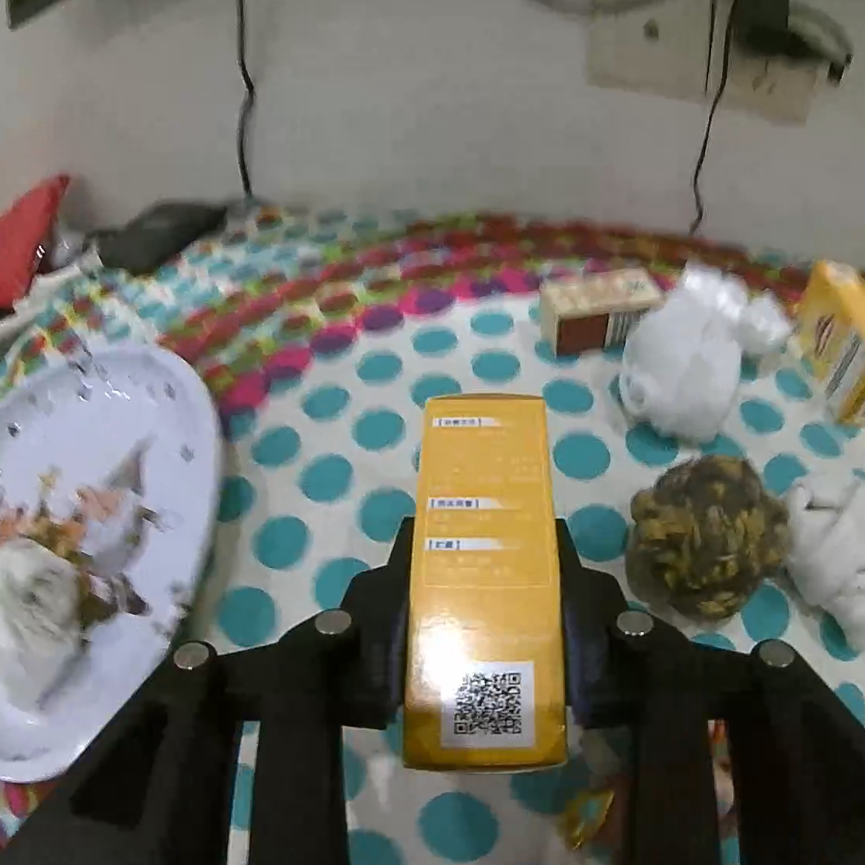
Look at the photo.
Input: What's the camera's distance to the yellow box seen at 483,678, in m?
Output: The camera is 0.078 m from the yellow box seen at 483,678.
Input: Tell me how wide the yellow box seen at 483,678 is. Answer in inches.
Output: 1.2 in
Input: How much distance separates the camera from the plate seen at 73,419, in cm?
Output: It's about 21.8 cm away.
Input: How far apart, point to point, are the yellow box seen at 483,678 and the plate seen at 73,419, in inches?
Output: It's about 11.6 in.
